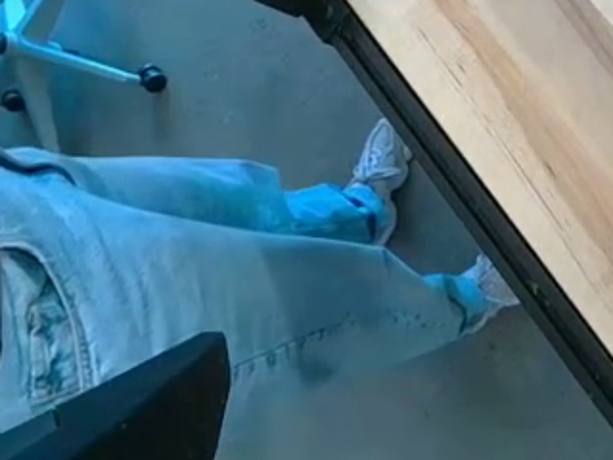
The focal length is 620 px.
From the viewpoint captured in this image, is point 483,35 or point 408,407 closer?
point 483,35

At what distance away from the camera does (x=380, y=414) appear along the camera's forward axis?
1335 mm

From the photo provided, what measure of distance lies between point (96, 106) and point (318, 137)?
803 millimetres

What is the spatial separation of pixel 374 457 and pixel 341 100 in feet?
2.580

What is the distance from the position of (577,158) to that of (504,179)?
39 millimetres

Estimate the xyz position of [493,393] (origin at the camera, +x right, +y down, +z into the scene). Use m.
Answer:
(0.366, 0.321, 1.168)

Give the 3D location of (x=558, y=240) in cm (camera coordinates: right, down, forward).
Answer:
(12.6, 0.5, 29.6)

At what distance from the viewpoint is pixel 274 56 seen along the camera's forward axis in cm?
149.8

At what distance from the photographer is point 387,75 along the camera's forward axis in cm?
35.3

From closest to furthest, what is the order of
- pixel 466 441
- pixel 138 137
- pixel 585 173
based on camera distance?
pixel 585 173
pixel 466 441
pixel 138 137

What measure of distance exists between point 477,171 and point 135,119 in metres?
1.619

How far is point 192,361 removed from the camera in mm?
96

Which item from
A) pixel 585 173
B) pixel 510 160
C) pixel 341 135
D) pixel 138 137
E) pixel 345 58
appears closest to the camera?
pixel 585 173

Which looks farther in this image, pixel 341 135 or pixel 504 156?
pixel 341 135

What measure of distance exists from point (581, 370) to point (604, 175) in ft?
0.320

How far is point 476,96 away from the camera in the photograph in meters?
0.320

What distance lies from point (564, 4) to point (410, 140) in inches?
4.15

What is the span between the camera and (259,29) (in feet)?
5.002

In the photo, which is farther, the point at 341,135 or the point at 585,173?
the point at 341,135

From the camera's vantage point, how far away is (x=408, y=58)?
344mm

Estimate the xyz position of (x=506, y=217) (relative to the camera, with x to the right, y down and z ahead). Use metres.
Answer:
(0.104, -0.007, 0.313)

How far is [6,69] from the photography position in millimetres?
2015

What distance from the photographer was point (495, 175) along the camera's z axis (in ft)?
1.035
